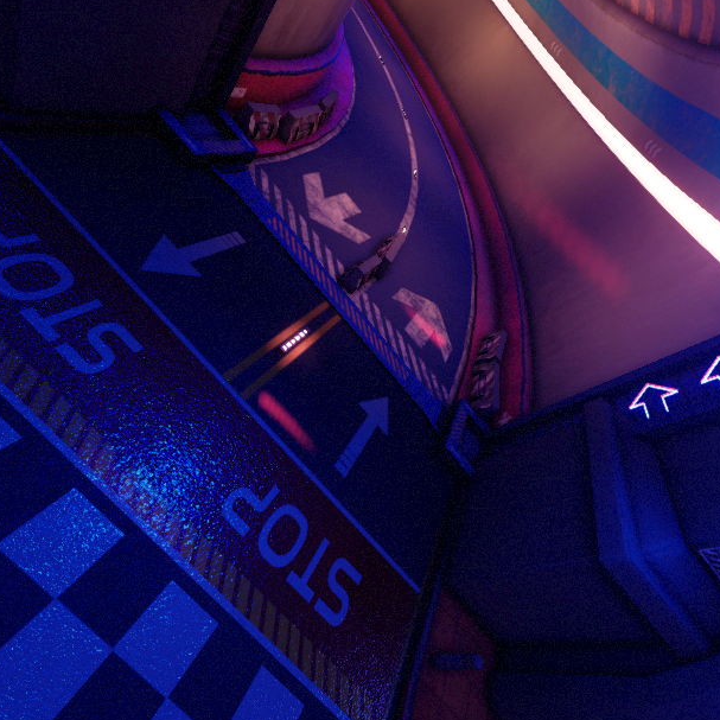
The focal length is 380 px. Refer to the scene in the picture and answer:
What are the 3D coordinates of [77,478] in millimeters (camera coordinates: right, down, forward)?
(-3801, 1603, 5140)

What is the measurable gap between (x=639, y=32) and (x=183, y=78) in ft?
71.8

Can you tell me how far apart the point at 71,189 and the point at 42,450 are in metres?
4.98

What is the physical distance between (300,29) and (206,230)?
8761 millimetres

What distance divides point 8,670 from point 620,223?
73.9ft

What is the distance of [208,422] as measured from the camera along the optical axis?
670 cm

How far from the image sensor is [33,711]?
3.96 meters

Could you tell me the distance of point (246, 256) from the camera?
9.36 metres

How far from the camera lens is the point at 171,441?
615 centimetres

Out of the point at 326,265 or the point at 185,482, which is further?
the point at 326,265

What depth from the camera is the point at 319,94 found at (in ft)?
57.1

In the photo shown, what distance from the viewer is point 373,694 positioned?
20.6ft

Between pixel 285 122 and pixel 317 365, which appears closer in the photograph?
pixel 317 365

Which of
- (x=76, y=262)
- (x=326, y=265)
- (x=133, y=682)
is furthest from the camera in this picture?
(x=326, y=265)

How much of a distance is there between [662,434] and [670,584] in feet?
10.0

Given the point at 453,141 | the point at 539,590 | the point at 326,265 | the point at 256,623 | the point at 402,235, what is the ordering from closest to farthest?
the point at 256,623
the point at 539,590
the point at 326,265
the point at 402,235
the point at 453,141

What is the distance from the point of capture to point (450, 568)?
27.4 ft

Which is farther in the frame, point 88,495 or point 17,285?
point 17,285

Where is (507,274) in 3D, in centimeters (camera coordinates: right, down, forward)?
(816, -471, 2102)

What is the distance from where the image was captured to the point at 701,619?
5.94m

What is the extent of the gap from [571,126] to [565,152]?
211 centimetres

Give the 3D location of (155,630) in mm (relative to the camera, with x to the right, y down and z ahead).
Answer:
(-2644, 3512, 4897)

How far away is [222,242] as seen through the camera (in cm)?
907
